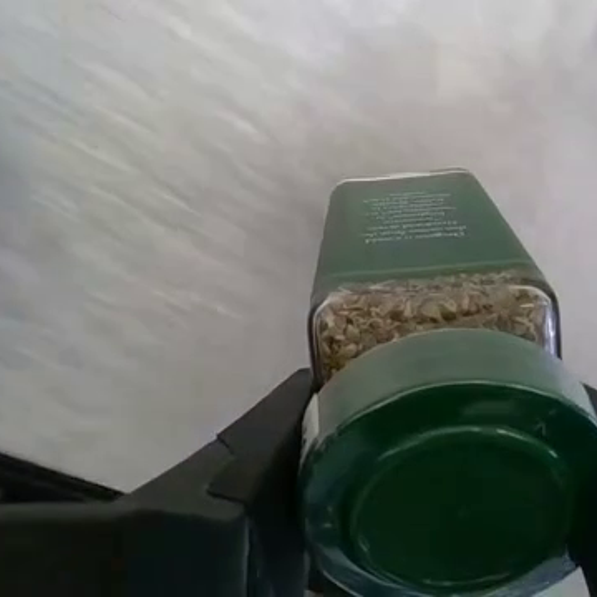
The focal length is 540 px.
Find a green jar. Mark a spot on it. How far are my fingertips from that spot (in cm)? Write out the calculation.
Where the fingertips would meet: at (430, 391), depth ≈ 10.9 cm
Green jar: at (460, 470), depth ≈ 6.8 cm
Forward = object depth - fingertip depth = 6.8 - 10.9 = -4.1 cm
Right of the fingertips ≈ 0.0 cm
Down from the fingertips ≈ 0.3 cm
Total distance = √(forward² + right² + down²) = √((-4.1)² + 0.0² + 0.3²) = 4.1 cm
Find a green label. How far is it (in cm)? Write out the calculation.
Location: (415, 224)
Opposite edges: (321, 241), (506, 223)
Size in the image = √((506 - 321)² + (241 - 223)²) = 186 px
Real size ≈ 3.7 cm
Depth = focal length · real size / size in the image = 540 · 3.7 / 186 = 10.7 cm
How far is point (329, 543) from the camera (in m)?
0.071
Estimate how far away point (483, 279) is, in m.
0.088
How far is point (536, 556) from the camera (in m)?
0.074
